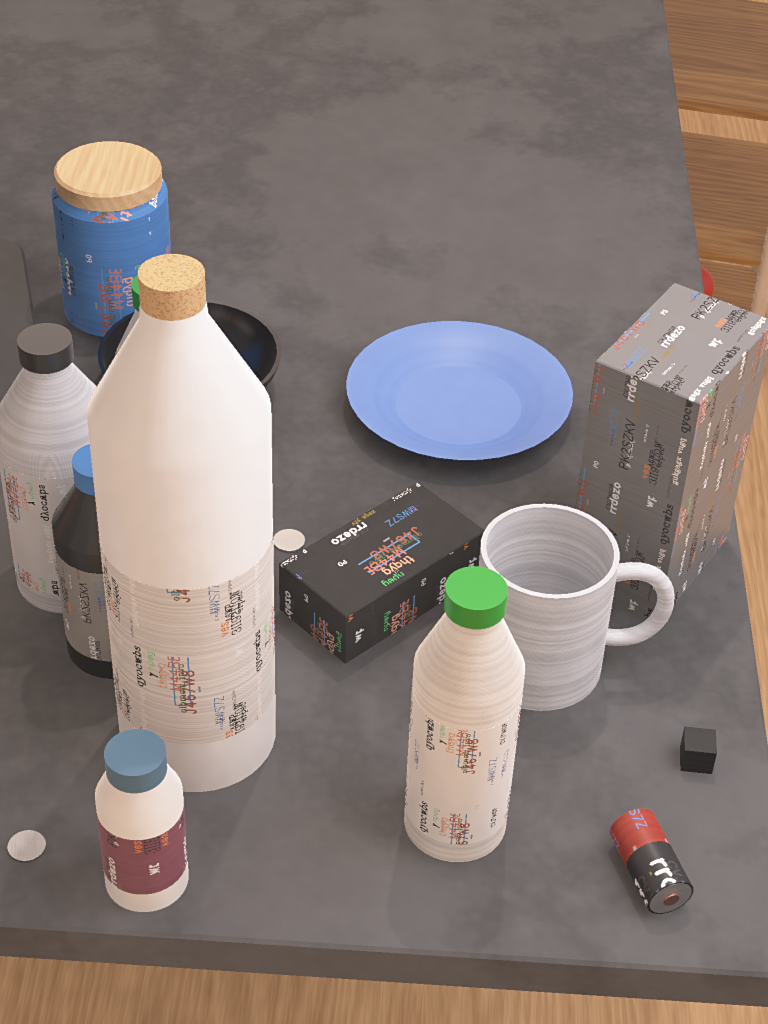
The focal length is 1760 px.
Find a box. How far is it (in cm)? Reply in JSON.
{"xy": [377, 571], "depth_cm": 104.1}
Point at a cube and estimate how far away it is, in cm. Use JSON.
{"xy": [698, 750], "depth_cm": 97.5}
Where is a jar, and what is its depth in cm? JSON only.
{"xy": [107, 228], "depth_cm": 120.4}
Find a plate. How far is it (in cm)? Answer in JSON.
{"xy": [459, 390], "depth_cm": 123.4}
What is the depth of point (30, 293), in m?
1.299
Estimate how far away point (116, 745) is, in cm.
85.7
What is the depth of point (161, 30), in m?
1.637
